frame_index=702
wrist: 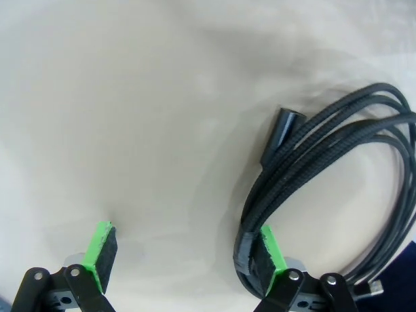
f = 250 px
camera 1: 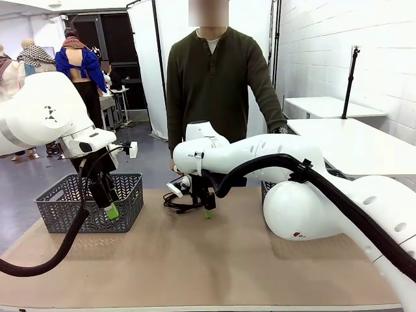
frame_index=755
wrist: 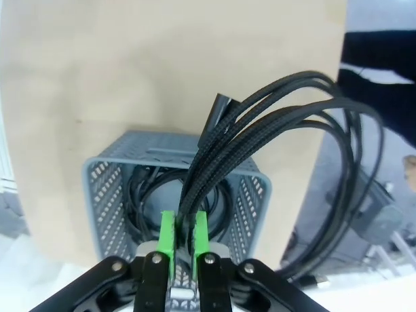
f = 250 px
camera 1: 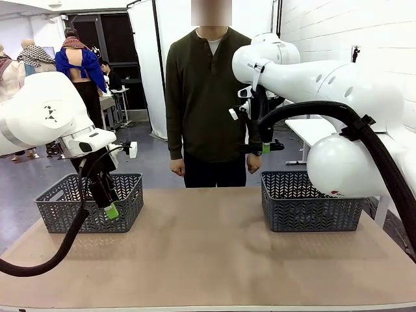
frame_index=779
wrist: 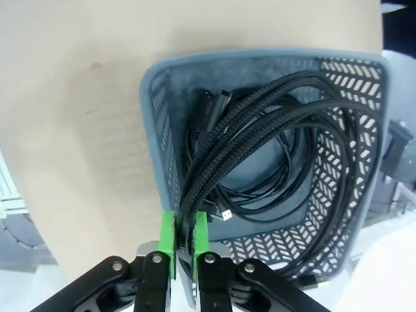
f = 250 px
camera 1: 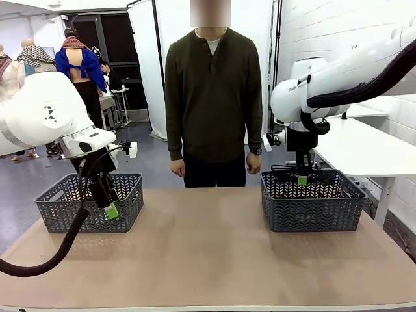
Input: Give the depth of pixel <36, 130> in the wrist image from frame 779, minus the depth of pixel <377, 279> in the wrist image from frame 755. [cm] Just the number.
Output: -144.2
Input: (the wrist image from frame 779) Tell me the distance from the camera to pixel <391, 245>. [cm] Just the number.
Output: 55.1
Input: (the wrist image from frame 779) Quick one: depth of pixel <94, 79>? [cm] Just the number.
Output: 26.4
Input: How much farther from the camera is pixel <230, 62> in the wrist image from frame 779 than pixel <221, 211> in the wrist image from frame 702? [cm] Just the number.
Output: 13.4
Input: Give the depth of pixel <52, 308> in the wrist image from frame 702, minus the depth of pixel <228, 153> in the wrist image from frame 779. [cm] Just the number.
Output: -4.7
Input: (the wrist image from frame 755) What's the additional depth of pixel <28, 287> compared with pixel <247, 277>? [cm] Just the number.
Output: 112.5
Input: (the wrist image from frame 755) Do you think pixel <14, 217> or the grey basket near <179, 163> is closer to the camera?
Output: grey basket near <179, 163>
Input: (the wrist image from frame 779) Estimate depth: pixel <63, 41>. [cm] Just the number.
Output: 23.6
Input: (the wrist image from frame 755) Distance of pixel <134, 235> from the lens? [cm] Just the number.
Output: 42.5
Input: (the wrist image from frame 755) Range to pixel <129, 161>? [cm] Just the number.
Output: 26.1
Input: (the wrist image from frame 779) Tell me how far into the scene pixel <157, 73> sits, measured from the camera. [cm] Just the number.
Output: 15.6
